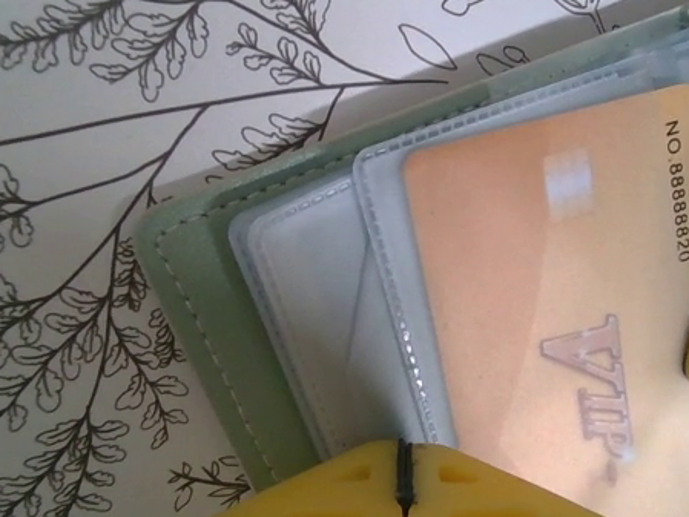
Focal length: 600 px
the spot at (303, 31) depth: 0.087 m.
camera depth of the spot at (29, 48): 0.075 m.
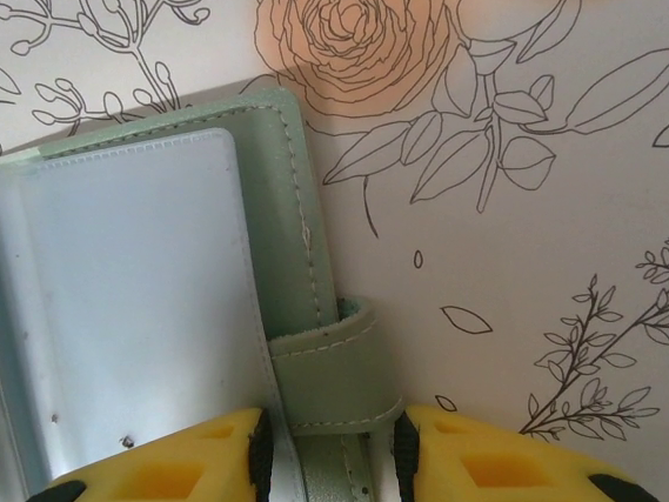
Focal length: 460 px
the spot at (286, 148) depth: 0.086 m.
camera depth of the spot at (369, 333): 0.086 m.
